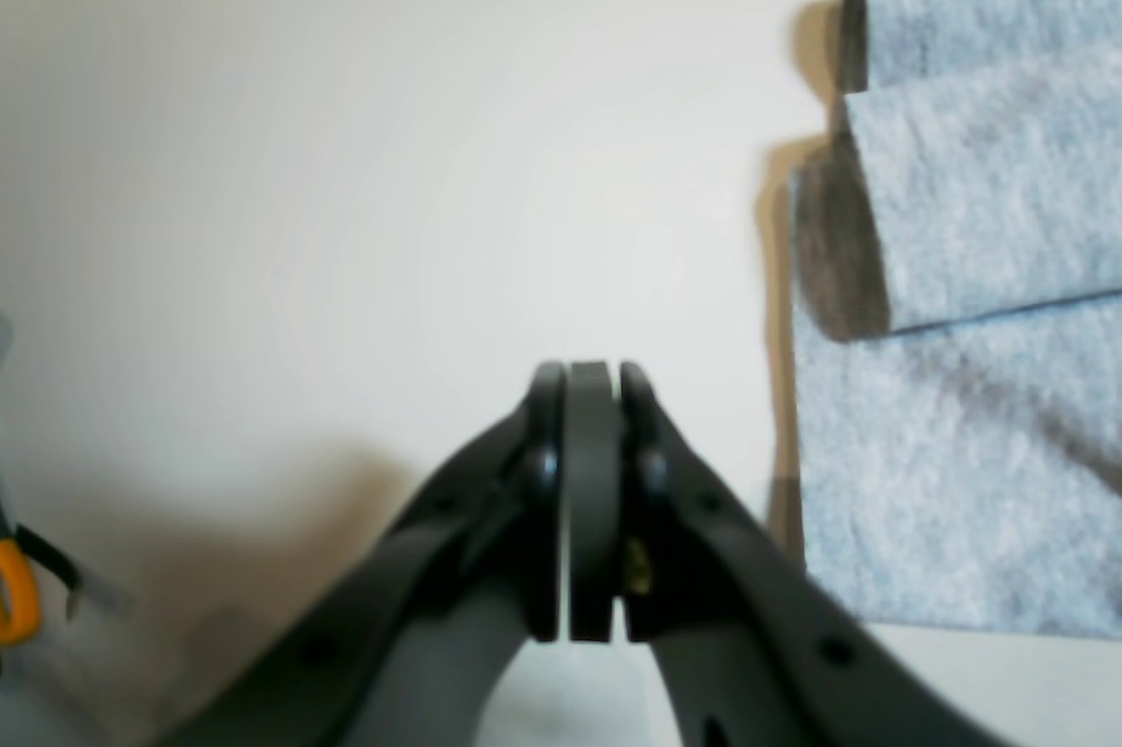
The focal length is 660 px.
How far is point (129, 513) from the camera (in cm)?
29.9
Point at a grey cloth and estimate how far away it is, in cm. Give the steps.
Position in the image: (1076, 462)
Opposite edges: (1071, 50), (1071, 634)
Span in pixels = 634 - 50 = 584 px
Physical span ~ 15.6 cm
Distance from the camera = focal length * physical span / span in pixels = 660 * 15.6 / 584 = 17.6 cm
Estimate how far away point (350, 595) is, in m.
0.072
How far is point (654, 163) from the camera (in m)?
0.220
